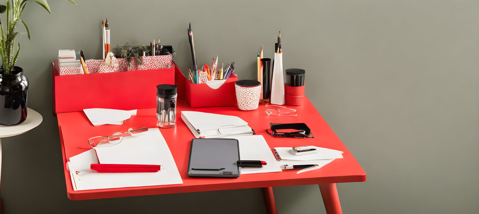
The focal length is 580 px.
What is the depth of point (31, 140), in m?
2.158
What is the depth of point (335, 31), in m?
2.281
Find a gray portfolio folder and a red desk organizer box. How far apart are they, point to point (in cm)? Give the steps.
Gray portfolio folder: at (214, 158), depth ≈ 165.8 cm
Red desk organizer box: at (109, 89), depth ≈ 197.1 cm
Difference across the image ≈ 42.2 cm
Depth difference = 197.1 - 165.8 = 31.3 cm
Total distance = √(difference across the image² + depth difference²) = √(42.2² + 31.3²) = 52.5 cm
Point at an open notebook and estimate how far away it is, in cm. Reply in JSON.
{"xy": [214, 125], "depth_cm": 186.6}
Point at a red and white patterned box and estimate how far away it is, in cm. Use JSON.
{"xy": [117, 65], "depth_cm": 199.1}
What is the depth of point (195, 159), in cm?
164.3
